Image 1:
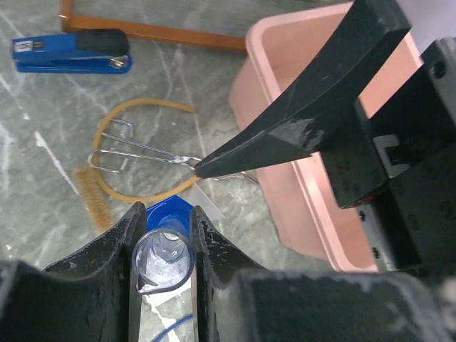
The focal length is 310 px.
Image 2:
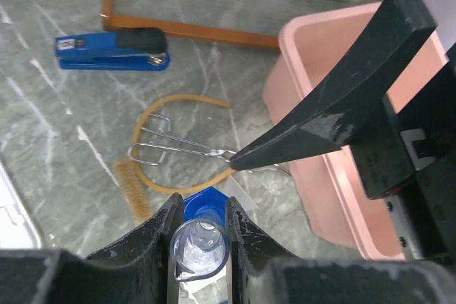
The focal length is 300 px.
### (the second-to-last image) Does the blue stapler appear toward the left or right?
left

